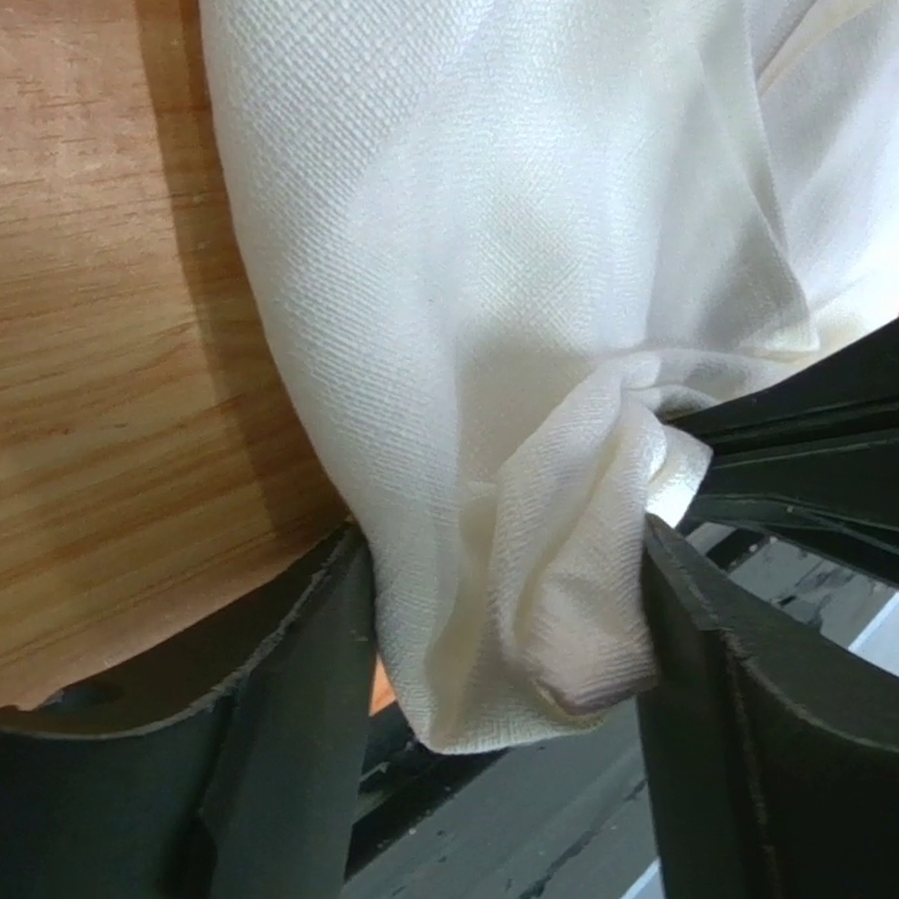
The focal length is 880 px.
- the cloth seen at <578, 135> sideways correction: 1.2 centimeters to the right
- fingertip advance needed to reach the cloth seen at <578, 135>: 5.0 centimeters
